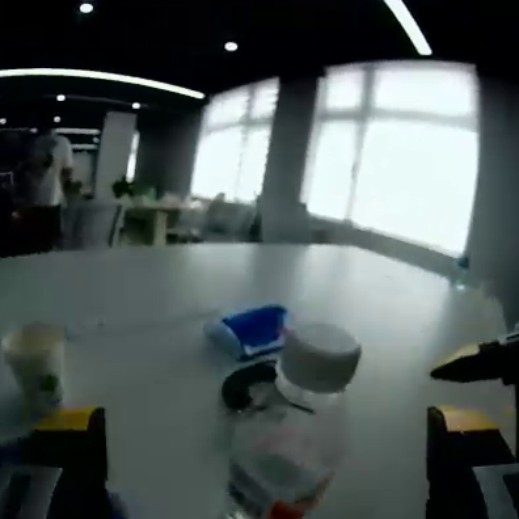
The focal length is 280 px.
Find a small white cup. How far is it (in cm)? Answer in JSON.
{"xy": [36, 362], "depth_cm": 18.0}
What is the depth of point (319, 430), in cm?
10.3
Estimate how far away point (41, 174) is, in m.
1.548
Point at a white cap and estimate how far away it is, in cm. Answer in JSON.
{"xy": [321, 353], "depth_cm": 9.6}
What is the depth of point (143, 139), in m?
5.265
